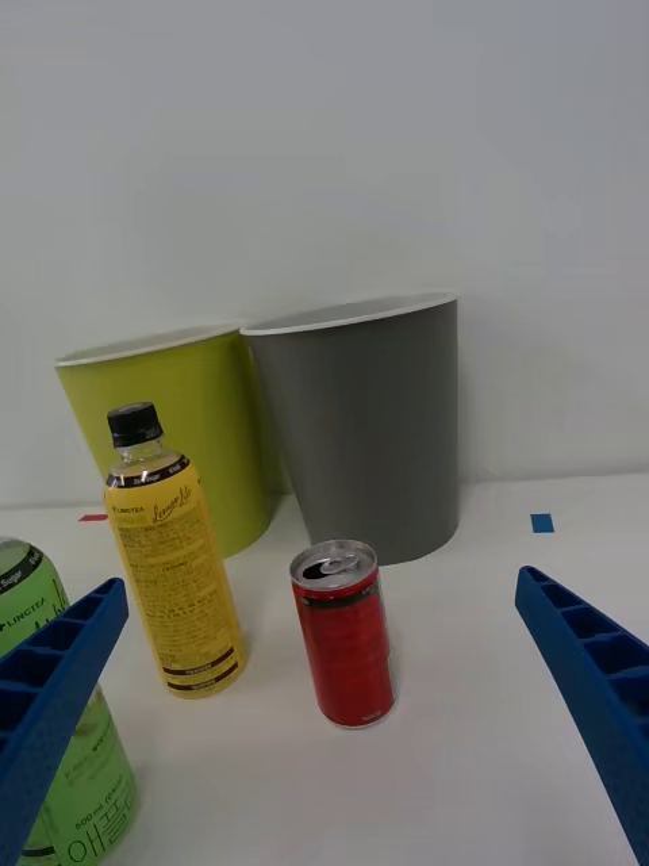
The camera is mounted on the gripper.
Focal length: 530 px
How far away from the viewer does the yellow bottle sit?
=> Its depth is about 0.338 m.
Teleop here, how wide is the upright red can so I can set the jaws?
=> About 0.050 m, judging by the image.
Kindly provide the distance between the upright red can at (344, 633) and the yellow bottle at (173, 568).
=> About 0.117 m apart.
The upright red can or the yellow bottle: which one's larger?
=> Probably the yellow bottle.
